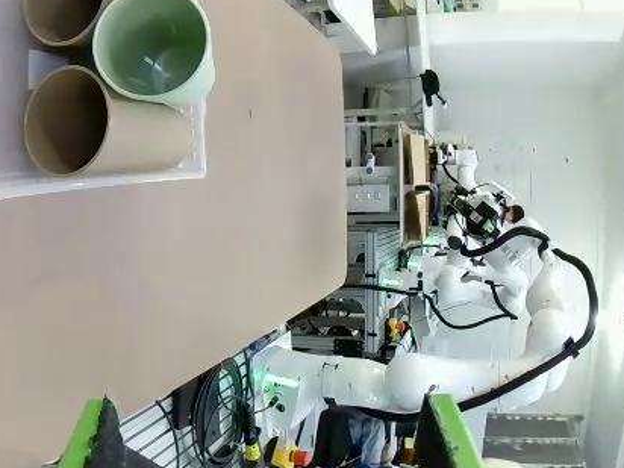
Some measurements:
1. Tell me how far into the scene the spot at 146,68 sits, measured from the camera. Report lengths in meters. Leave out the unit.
0.431
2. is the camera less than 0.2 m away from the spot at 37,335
No
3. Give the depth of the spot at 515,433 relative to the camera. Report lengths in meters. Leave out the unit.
5.233
